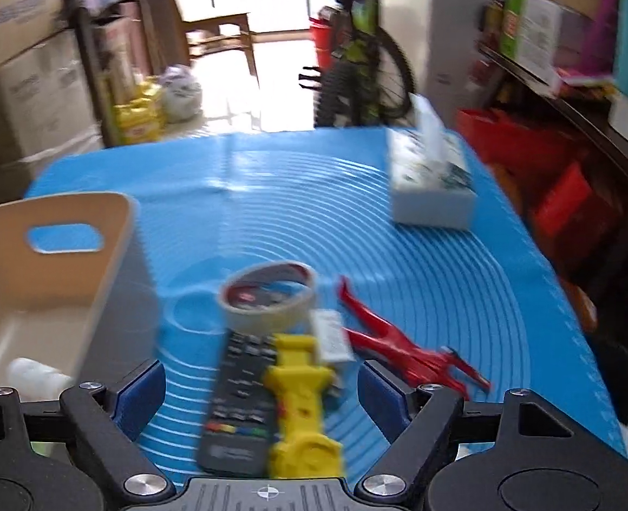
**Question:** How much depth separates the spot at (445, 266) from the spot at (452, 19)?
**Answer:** approximately 79.1cm

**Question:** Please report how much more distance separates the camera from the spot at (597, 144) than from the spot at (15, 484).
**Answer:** approximately 60.4cm

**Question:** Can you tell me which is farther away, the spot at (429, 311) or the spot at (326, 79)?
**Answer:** the spot at (326, 79)

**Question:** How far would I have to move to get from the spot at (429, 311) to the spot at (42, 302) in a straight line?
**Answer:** approximately 36.8cm

